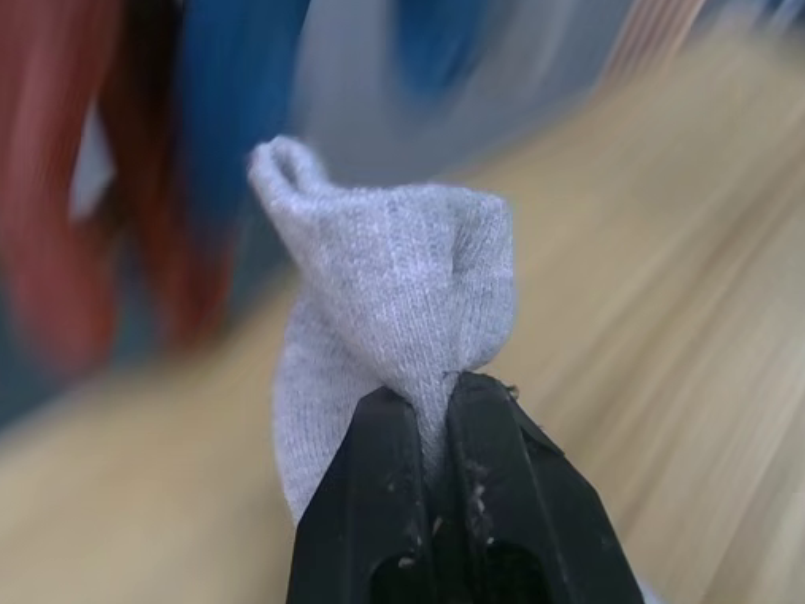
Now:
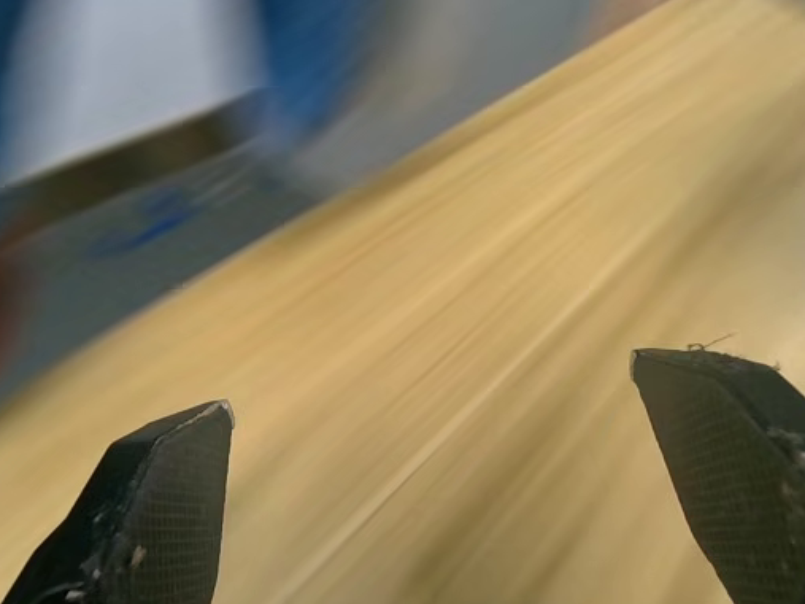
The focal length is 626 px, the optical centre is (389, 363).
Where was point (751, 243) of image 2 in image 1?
[777, 228]
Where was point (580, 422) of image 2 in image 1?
[649, 369]
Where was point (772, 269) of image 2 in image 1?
[797, 249]
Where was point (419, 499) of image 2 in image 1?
hidden
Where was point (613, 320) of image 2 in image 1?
[667, 288]
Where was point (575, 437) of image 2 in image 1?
[646, 382]
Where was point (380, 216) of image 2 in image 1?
hidden
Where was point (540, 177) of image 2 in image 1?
[590, 170]
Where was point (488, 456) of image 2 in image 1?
[574, 396]
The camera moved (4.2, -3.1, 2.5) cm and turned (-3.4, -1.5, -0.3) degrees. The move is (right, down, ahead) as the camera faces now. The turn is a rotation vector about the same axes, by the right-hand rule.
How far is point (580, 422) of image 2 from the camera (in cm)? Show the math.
In image 1: (649, 369)
Lens distortion: small
Without the rotation = (649, 369) rotated by (3.4, 1.5, 0.3) degrees = (669, 333)
Parallax in x = 669 − 580 = 89 px
Pixels from centre = 669 − 389 = 280 px
Depth = (focal length × move right − pixels from centre × move ahead) ÷ parallax = (626 × 4.2 − 280 × 2.5) ÷ 89 = (2629.2 − 700) ÷ 89 = 1929.2 ÷ 89 = 21.7 cm
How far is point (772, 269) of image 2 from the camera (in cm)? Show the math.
In image 1: (797, 249)
Lens distortion: small
Without the rotation = (797, 249) rotated by (3.4, 1.5, 0.3) degrees = (827, 210)
Parallax in y = 210 − 269 = -59 px
Pixels from centre = 210 − 363 = -153 px
Depth = (focal length × move down − pixels from centre × move ahead) ÷ parallax = (626 × (-3.1) − (-153) × 2.5) ÷ (-59) = (-1940.6 − (-382.5)) ÷ (-59) = -1558.1 ÷ (-59) = 26.4 cm
